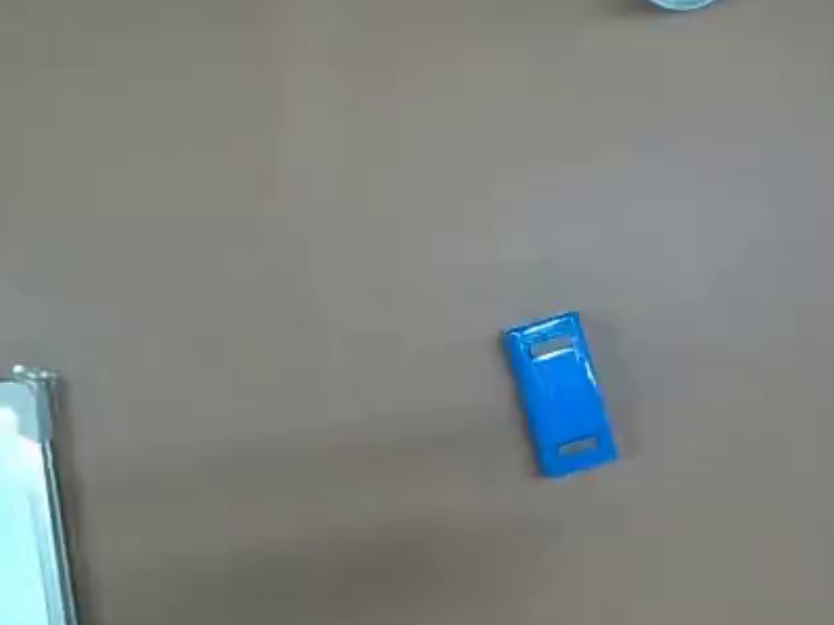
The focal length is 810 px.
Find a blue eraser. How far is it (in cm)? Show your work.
Location: (552, 368)
Endpoints: (539, 320), (581, 469)
Size in pixels = sqrt((581 - 539)**2 + (469 - 320)**2) = 155 px
True size ~ 10.7 cm
Depth = focal length * true size / size in pixels = 810 * 10.7 / 155 = 55.9 cm
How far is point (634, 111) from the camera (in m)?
0.58
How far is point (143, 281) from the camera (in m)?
0.59
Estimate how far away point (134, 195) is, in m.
0.58
